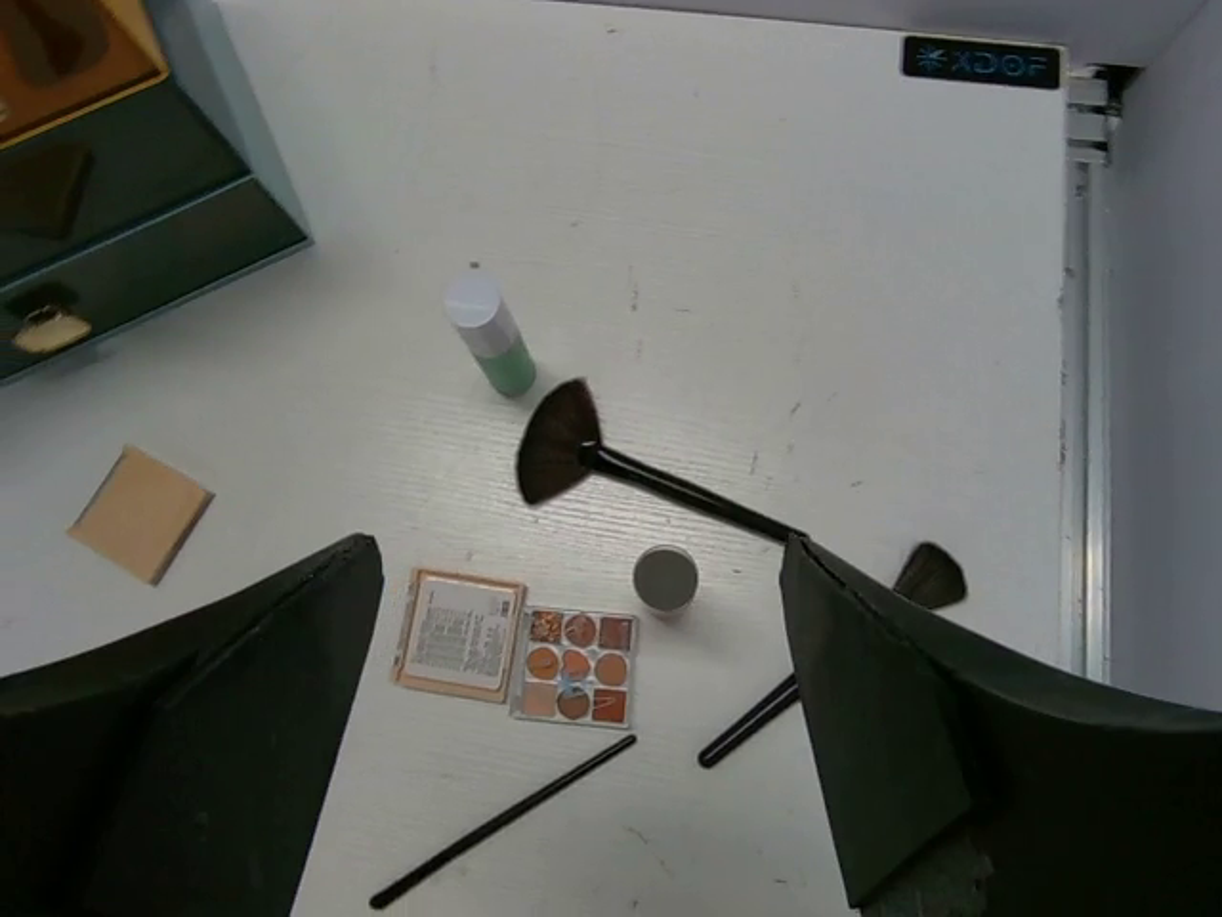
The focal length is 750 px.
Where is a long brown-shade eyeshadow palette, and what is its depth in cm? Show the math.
Pixel: (579, 654)
Opposite edges: (521, 662), (633, 672)
Span in the image = sqrt((633 - 521)^2 + (672 - 662)^2) = 112 px
True span ≈ 6.7 cm
Depth = focal length * true span / span in the image = 750 * 6.7 / 112 = 44.9 cm
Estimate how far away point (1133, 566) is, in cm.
45.4
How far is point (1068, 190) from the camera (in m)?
0.508
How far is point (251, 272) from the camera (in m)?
0.517
